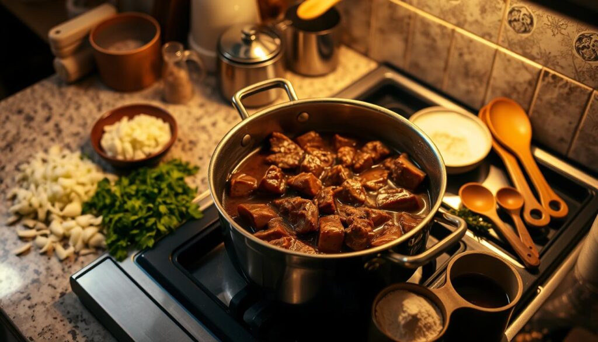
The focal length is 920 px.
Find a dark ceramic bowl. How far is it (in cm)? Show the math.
Location: (131, 114)
Endpoints: (91, 140), (176, 127)
Apparent span = sqrt((176 - 91)^2 + (140 - 127)^2) = 86 px
Physical span ≈ 12.0 cm
Depth = focal length * physical span / apparent span = 920 * 12.0 / 86 = 128.4 cm
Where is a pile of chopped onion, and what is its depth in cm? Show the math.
Location: (56, 203)
Endpoints: (50, 148), (63, 259)
Apparent span = sqrt((63 - 50)^2 + (259 - 148)^2) = 112 px
Physical span ≈ 14.4 cm
Depth = focal length * physical span / apparent span = 920 * 14.4 / 112 = 118.3 cm
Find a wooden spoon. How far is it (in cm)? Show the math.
Location: (520, 183)
Endpoints: (481, 109), (542, 226)
Apparent span = sqrt((542 - 481)^2 + (226 - 109)^2) = 132 px
Physical span ≈ 16.9 cm
Depth = focal length * physical span / apparent span = 920 * 16.9 / 132 = 117.8 cm
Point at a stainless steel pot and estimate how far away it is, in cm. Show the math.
Location: (324, 267)
Endpoints: (214, 154), (455, 242)
Apparent span = sqrt((455 - 214)^2 + (242 - 154)^2) = 257 px
Physical span ≈ 28.8 cm
Depth = focal length * physical span / apparent span = 920 * 28.8 / 257 = 103.1 cm
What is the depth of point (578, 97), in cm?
117.1
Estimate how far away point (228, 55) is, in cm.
129.8
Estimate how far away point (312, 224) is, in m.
1.042
